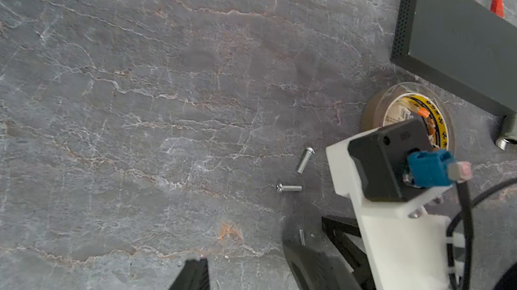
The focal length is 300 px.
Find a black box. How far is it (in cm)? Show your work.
Position in the image: (457, 45)
Endpoints: (440, 87), (482, 6)
Span in the image = sqrt((482 - 440)^2 + (87 - 6)^2) = 91 px
Real span: about 10.6 cm
Depth = focal length * real span / span in the image = 300 * 10.6 / 91 = 34.9 cm
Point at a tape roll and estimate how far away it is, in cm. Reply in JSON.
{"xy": [406, 99], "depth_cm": 29.9}
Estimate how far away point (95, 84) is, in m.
0.224
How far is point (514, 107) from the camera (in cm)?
33.2
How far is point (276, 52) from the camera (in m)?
0.277
